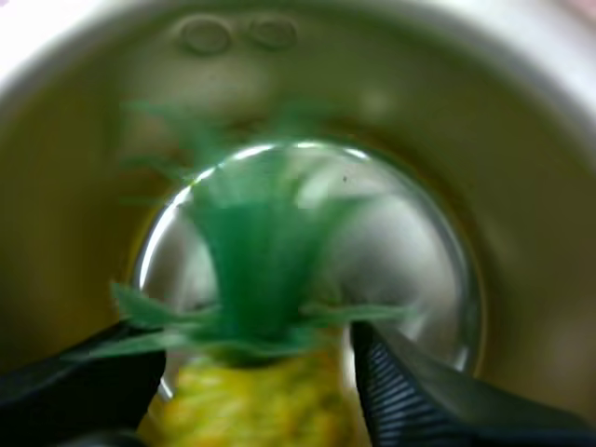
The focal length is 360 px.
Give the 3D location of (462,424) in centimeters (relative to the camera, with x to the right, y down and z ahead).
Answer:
(2.4, 2.9, 5.3)

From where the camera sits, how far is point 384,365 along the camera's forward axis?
8.8cm

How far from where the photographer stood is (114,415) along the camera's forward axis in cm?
8.7

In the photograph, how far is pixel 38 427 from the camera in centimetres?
6.5

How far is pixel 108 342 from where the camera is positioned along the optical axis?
0.287 feet

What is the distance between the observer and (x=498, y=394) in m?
0.064

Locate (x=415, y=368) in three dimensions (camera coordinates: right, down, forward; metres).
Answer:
(0.024, 0.029, 0.074)

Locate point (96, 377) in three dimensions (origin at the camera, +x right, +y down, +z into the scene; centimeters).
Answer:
(-4.6, 3.4, 8.0)

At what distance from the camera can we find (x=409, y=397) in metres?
0.071

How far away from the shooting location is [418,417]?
6.6cm

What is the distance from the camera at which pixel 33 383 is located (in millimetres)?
67

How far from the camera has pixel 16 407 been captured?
0.061 m
